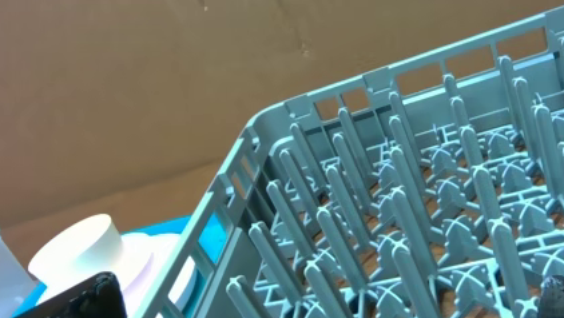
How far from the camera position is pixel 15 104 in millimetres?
773

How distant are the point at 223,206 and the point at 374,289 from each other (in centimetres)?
14.6

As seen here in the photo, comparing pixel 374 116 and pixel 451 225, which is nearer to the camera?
pixel 451 225

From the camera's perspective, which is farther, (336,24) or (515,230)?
(336,24)

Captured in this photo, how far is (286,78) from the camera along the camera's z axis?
0.614m

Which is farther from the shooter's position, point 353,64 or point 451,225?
point 353,64

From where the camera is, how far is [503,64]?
369 mm

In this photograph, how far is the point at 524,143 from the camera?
1.272 ft

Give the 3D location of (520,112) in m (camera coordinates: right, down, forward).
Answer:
(0.207, -0.040, 0.354)

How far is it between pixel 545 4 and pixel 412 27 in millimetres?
159

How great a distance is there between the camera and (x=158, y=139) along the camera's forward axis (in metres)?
0.729

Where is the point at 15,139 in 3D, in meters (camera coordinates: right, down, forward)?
(-0.467, -0.036, 0.817)

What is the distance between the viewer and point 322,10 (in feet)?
1.811

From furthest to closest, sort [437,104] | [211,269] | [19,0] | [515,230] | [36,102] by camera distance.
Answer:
[36,102], [19,0], [437,104], [211,269], [515,230]

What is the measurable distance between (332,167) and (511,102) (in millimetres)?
196

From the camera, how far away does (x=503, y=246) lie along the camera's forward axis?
21.6 centimetres

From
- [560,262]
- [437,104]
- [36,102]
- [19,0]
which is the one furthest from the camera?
[36,102]

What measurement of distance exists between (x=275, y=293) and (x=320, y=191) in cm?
14.2

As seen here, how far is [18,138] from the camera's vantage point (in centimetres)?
81.2

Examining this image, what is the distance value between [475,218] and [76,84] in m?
0.629

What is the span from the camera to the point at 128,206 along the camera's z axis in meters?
0.732

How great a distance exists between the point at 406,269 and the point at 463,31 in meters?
0.392

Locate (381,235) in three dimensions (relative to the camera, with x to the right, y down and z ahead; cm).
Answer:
(8.6, 6.6, 36.8)
